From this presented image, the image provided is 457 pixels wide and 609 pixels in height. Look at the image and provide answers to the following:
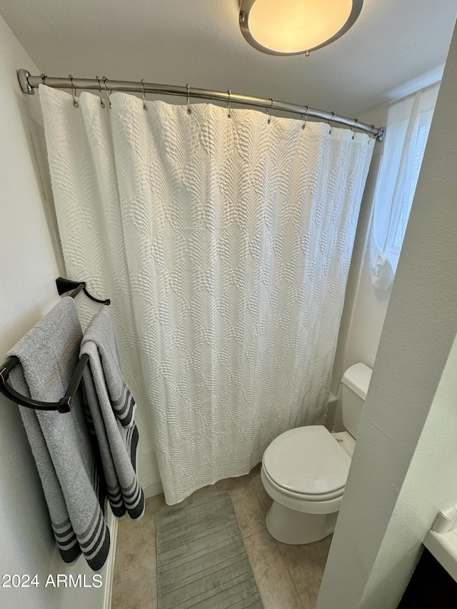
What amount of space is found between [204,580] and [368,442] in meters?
1.19

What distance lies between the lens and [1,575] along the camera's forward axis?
1.45 ft

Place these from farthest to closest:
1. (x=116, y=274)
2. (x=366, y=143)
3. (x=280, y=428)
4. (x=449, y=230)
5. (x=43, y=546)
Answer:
(x=280, y=428) > (x=366, y=143) > (x=116, y=274) > (x=43, y=546) > (x=449, y=230)

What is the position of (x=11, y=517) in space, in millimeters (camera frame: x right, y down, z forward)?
(-435, 426, 489)

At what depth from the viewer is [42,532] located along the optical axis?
0.60m

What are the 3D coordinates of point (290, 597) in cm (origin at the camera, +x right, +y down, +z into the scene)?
(27, 129, 108)

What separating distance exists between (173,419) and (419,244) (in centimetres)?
117

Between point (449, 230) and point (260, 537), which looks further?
point (260, 537)

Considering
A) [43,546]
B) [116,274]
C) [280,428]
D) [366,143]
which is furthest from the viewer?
[280,428]

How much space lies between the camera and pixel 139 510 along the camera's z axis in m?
0.77

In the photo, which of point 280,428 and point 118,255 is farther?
point 280,428

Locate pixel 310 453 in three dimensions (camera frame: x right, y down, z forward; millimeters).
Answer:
(415, 755, 1243)

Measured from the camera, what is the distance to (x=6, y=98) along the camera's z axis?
0.67 m

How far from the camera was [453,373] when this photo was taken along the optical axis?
42 cm

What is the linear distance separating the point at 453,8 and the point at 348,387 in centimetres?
145

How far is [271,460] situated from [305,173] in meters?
1.36

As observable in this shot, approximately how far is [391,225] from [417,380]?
3.35 ft

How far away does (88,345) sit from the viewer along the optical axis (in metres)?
0.63

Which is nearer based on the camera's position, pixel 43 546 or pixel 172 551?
pixel 43 546

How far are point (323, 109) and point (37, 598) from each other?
6.75 ft

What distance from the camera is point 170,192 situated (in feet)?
3.04

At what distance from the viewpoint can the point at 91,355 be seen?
61 centimetres

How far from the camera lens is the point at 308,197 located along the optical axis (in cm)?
112
